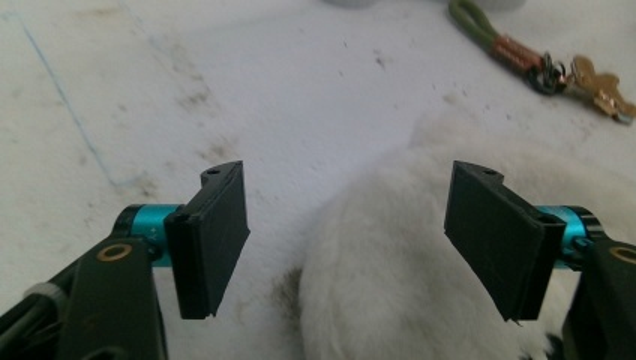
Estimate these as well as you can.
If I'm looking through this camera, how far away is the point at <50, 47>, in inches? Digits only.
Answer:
6.9
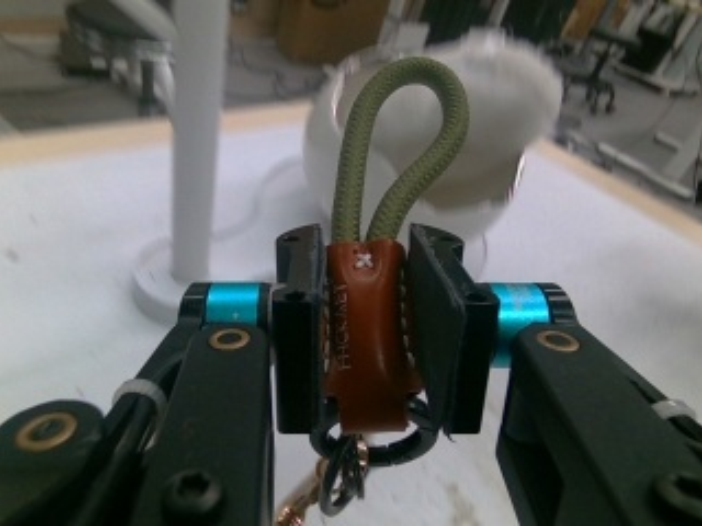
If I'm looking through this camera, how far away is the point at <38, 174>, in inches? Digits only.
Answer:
12.2
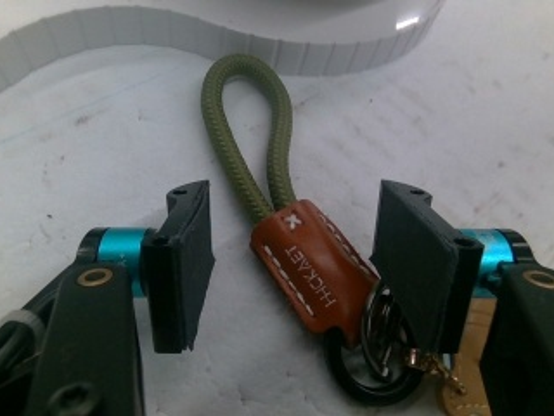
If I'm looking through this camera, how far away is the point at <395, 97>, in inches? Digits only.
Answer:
6.0
